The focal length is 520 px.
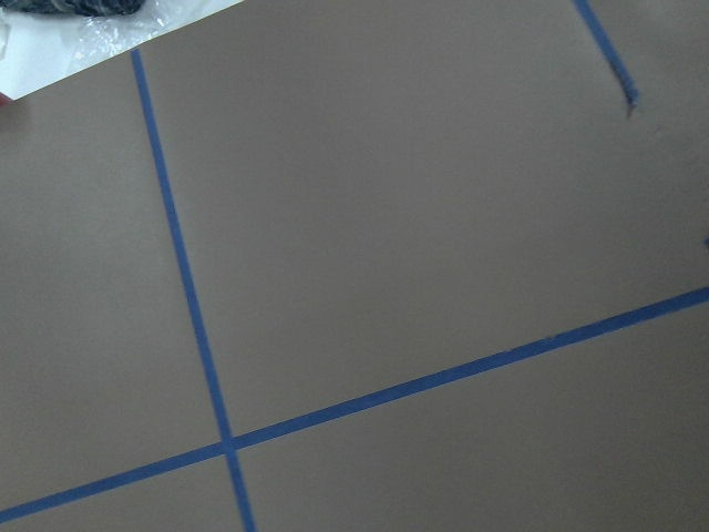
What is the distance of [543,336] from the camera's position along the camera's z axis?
0.385 m

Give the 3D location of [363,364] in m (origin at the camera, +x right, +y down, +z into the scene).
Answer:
(0.007, 0.075, 0.407)

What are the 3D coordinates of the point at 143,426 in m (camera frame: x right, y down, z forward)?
(-0.179, 0.133, 0.435)

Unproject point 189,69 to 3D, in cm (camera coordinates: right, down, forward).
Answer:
(-16.0, -19.4, 50.0)

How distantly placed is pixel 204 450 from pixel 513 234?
30.3 centimetres

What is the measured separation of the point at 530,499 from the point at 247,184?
1.112 feet

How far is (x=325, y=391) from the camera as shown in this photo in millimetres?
409

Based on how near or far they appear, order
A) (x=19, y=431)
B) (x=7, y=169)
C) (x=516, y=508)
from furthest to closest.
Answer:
(x=7, y=169) → (x=19, y=431) → (x=516, y=508)

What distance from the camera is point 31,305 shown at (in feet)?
1.583

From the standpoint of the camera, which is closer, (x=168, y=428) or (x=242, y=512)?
(x=242, y=512)

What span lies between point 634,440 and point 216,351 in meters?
0.324

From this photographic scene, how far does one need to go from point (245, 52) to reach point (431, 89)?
18.4 centimetres

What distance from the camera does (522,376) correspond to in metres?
0.382

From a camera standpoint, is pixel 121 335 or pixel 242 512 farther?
pixel 121 335

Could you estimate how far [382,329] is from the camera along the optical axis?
1.345ft

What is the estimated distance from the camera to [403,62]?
0.455 m

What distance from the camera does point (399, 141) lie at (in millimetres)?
441

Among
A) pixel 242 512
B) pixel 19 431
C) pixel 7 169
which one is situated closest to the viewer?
pixel 242 512

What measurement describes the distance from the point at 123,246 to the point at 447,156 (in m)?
0.302

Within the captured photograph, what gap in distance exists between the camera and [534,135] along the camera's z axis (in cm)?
41.7

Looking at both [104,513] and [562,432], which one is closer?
[562,432]

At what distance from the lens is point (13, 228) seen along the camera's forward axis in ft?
1.656

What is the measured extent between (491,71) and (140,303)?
36.6 centimetres
